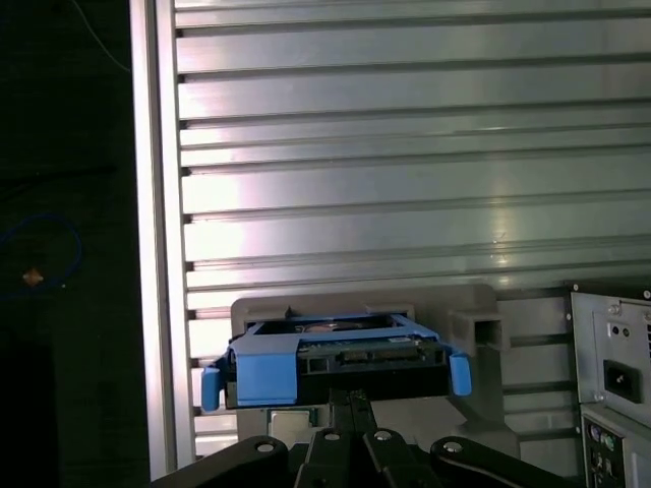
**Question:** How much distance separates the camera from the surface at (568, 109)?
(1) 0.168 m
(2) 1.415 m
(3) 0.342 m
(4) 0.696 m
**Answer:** (3)

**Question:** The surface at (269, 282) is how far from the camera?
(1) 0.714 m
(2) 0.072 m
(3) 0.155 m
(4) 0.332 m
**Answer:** (4)

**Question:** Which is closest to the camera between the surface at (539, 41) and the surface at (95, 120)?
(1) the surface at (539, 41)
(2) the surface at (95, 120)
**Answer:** (1)

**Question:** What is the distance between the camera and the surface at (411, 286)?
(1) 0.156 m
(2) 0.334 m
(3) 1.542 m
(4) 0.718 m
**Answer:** (2)

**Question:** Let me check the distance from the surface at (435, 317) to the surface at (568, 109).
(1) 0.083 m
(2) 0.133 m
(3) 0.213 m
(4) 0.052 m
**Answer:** (3)

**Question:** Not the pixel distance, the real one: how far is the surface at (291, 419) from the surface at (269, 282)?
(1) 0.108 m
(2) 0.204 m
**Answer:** (1)

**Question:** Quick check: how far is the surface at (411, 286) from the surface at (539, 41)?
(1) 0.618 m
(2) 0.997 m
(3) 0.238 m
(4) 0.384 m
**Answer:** (3)

